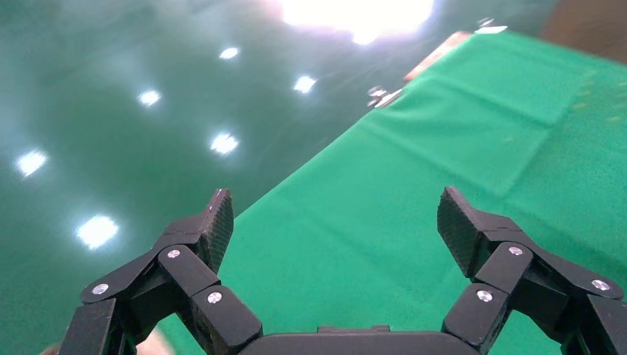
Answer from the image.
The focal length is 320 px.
- Which is closest to the camera between the point at <574, 167> and the point at <497, 69>?
- The closer one is the point at <574, 167>.
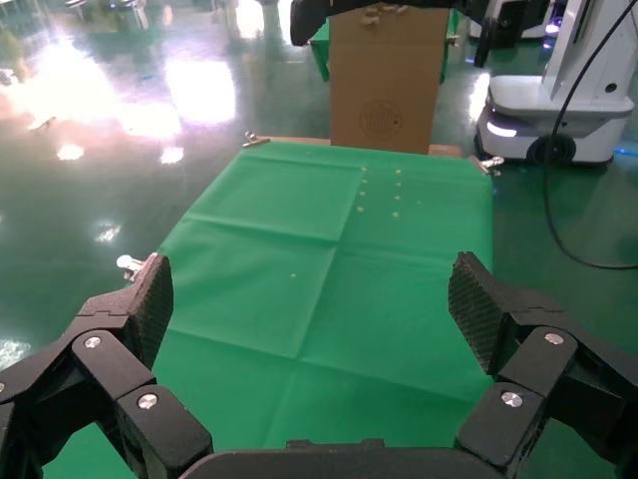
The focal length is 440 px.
- Which is closest to the camera between the point at <422, 164> and the point at <434, 70>?
- The closer one is the point at <422, 164>.
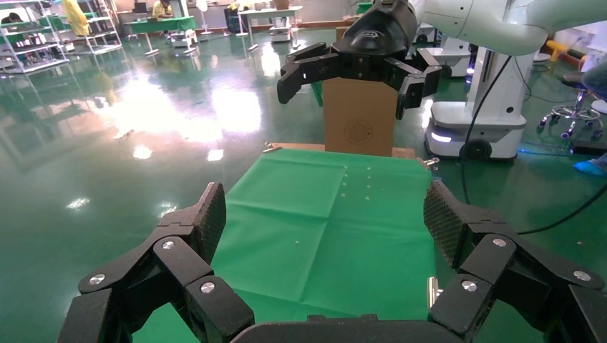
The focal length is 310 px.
- Which is closest to the camera between the point at <306, 170> and the point at <326, 239>?
- The closer one is the point at <326, 239>.
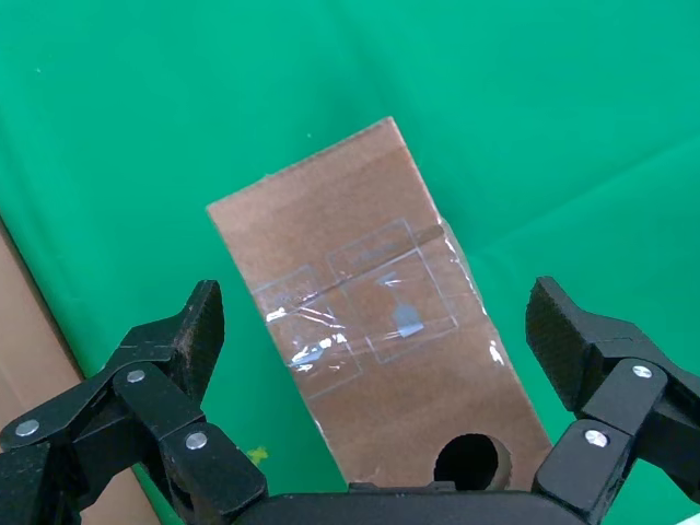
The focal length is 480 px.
- Which is closest to the camera between the point at <315, 364> and the point at <621, 70>?
- The closer one is the point at <315, 364>.
